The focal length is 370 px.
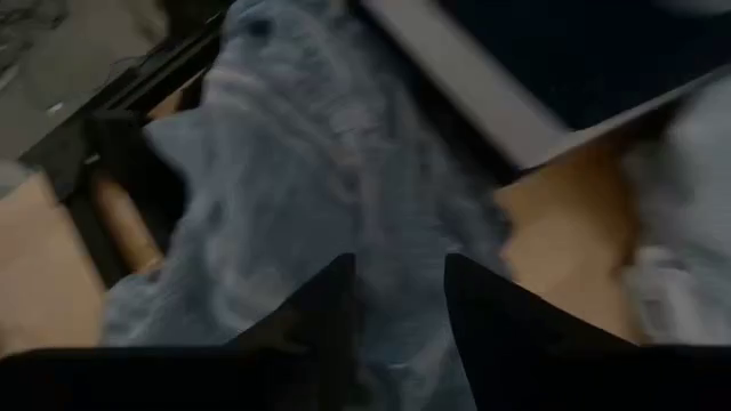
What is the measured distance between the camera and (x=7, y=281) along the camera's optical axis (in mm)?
331

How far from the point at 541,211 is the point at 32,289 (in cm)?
43.3

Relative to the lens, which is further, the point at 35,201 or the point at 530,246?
the point at 35,201

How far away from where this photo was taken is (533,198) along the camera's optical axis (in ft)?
0.886

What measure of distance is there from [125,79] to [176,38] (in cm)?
5.8

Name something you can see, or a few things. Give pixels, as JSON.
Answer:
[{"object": "crumpled blue garment", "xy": [310, 184]}]

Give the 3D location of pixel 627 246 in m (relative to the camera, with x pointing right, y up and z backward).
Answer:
(0.179, -0.026, -0.253)

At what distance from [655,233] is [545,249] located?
0.216 feet

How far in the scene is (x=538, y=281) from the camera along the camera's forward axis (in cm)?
25.9

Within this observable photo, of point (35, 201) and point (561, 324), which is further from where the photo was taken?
point (35, 201)

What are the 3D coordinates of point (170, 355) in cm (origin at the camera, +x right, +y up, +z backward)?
(-1.9, -1.4, -3.5)

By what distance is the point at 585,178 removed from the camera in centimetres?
26.5

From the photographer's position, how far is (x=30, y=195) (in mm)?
343

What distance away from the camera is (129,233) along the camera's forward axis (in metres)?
0.317

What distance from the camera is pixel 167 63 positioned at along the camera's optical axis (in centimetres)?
32.7

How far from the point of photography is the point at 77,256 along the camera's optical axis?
0.321 metres

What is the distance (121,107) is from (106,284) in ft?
0.488

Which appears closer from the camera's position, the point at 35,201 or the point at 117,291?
the point at 117,291
